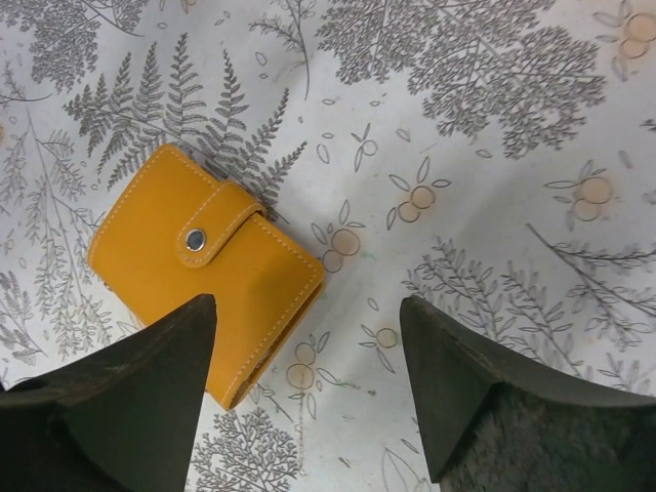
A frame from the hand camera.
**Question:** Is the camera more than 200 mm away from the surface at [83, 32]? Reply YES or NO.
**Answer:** YES

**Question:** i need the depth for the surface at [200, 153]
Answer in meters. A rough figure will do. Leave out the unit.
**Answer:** 0.22

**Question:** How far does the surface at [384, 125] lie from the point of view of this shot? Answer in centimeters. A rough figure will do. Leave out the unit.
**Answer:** 19

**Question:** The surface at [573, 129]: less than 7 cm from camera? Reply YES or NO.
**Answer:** NO

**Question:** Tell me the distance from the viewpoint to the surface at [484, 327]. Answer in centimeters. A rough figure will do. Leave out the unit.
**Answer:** 17

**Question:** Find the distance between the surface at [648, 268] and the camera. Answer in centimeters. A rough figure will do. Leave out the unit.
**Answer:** 15

